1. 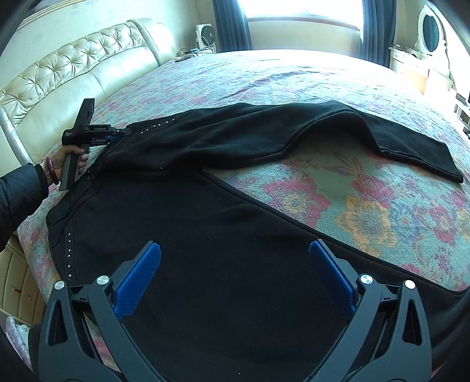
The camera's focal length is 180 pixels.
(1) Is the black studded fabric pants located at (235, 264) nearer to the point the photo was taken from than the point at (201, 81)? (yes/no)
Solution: Yes
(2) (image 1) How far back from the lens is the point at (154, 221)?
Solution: 20.1 cm
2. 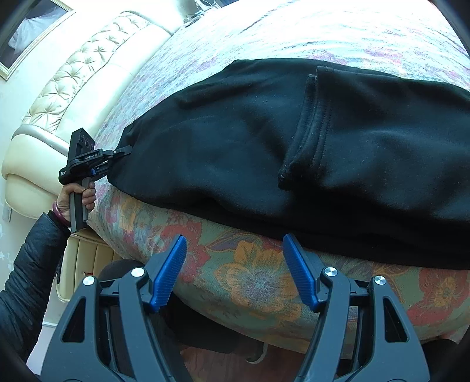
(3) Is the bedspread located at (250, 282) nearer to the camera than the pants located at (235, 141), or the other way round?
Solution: The bedspread
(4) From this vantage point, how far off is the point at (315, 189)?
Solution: 11.3 cm
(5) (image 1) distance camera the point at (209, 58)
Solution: 99.1 cm
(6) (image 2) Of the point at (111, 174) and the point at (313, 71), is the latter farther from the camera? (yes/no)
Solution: No
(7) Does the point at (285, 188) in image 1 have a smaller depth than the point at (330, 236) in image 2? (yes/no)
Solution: No
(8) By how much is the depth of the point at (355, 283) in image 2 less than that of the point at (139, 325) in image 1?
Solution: 5.4 cm
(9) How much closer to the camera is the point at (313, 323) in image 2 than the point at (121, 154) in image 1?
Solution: 17.7 cm
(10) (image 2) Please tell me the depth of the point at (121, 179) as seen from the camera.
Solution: 30.0 cm
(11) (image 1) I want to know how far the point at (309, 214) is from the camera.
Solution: 18.0 cm
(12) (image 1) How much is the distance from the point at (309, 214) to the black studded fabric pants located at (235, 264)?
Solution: 9.3 cm
